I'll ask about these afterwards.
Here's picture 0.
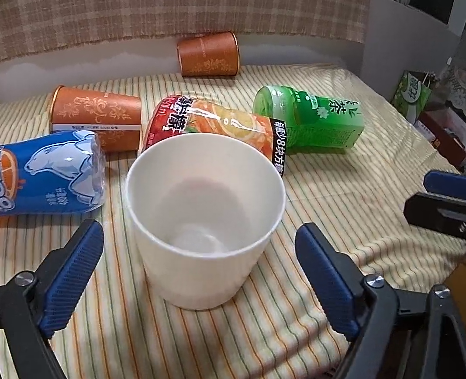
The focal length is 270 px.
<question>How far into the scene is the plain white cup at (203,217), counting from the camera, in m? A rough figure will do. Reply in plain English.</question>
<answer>The distance between the camera and the plain white cup at (203,217) comes out to 0.18 meters.</answer>
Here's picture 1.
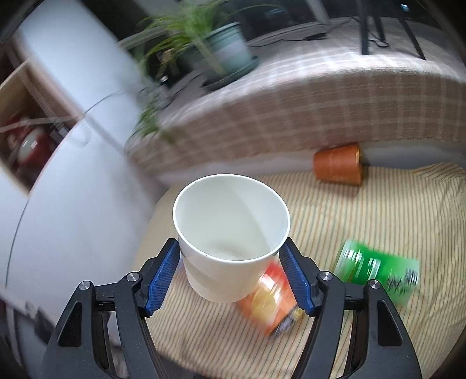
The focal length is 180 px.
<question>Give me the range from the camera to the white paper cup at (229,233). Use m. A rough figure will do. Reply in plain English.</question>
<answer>The estimated depth of the white paper cup at (229,233) from the camera is 0.15 meters.</answer>
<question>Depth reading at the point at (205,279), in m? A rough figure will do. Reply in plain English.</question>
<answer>The distance between the camera and the point at (205,279) comes out to 0.11 meters.</answer>
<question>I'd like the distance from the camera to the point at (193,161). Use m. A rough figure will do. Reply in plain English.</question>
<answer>From where the picture was taken, the point at (193,161) is about 0.45 meters away.</answer>
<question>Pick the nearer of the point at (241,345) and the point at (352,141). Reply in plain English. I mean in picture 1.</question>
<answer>For the point at (241,345) versus the point at (352,141), closer to the camera is the point at (241,345).</answer>
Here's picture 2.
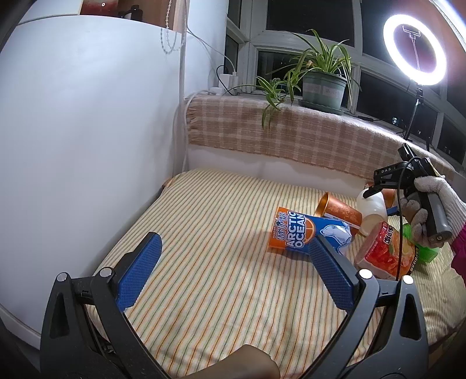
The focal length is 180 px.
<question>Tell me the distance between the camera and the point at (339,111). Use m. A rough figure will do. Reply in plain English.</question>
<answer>The camera is separated from the point at (339,111) by 0.41 meters.</answer>
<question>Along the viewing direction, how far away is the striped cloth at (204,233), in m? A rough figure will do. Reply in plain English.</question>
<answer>Seen from the camera, the striped cloth at (204,233) lies at a depth of 0.29 meters.</answer>
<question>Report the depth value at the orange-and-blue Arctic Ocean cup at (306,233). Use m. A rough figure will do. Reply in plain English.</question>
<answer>From the viewpoint of this photo, the orange-and-blue Arctic Ocean cup at (306,233) is 0.23 meters away.</answer>
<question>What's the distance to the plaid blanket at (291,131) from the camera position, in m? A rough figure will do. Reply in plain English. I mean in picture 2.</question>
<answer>The plaid blanket at (291,131) sits 0.40 meters from the camera.</answer>
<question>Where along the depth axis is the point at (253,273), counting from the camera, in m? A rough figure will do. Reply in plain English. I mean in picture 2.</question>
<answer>The photo places the point at (253,273) at a depth of 0.23 meters.</answer>
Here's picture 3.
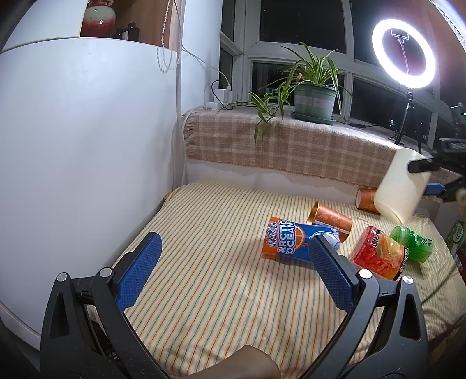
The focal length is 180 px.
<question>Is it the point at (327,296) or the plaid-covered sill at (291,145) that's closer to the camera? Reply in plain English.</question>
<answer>Weighing the point at (327,296) against the plaid-covered sill at (291,145) for camera distance, the nearer is the point at (327,296).</answer>
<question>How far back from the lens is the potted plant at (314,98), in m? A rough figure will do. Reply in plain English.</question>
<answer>The z-distance from the camera to the potted plant at (314,98) is 0.44 meters.</answer>
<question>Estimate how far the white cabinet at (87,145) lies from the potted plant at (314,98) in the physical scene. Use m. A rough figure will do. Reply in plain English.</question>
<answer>Between the potted plant at (314,98) and the white cabinet at (87,145), the distance is 0.56 meters.</answer>
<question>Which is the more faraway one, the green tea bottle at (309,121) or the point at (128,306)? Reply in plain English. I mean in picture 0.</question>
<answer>Out of the green tea bottle at (309,121) and the point at (128,306), the one further from the camera is the green tea bottle at (309,121).</answer>
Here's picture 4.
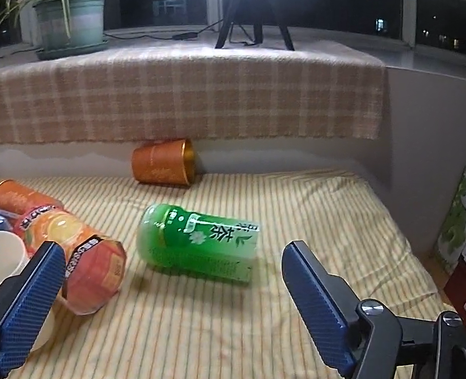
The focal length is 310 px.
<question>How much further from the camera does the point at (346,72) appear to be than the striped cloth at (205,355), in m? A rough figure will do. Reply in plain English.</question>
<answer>The distance from the camera to the point at (346,72) exceeds that to the striped cloth at (205,355) by 0.20 meters.</answer>
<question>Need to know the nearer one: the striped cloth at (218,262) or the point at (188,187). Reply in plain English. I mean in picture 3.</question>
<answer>Depth-wise, of the striped cloth at (218,262) and the point at (188,187), the nearer is the striped cloth at (218,262).</answer>
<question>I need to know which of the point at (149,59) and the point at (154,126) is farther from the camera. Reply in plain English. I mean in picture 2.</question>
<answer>Comparing how far the point at (149,59) and the point at (154,126) are from the camera, the farther is the point at (154,126).</answer>
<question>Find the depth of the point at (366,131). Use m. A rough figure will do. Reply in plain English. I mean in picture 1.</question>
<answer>The distance between the lens and the point at (366,131) is 0.21 meters.</answer>
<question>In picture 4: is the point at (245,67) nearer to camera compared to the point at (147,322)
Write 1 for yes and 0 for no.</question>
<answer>0</answer>
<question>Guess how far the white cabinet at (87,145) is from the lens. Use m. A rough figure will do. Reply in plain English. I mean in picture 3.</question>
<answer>The depth of the white cabinet at (87,145) is 0.22 meters.</answer>
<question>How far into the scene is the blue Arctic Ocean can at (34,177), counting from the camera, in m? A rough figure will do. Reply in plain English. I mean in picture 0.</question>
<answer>The photo places the blue Arctic Ocean can at (34,177) at a depth of 0.15 meters.</answer>
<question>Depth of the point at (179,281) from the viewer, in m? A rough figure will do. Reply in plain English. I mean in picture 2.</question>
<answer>The estimated depth of the point at (179,281) from the camera is 0.21 meters.</answer>
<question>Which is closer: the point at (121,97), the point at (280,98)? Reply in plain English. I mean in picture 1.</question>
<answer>Comparing the point at (121,97) with the point at (280,98), the nearer to the camera is the point at (280,98).</answer>
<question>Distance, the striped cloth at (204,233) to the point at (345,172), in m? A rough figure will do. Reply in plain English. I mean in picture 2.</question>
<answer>The distance of the striped cloth at (204,233) from the point at (345,172) is about 0.38 meters.</answer>
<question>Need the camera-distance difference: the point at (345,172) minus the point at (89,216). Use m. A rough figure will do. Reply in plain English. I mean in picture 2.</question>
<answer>Behind the point at (89,216), at a greater camera distance, sits the point at (345,172), by 0.16 meters.</answer>
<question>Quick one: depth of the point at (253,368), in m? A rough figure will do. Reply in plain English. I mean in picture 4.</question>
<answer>The distance from the camera to the point at (253,368) is 0.23 meters.</answer>
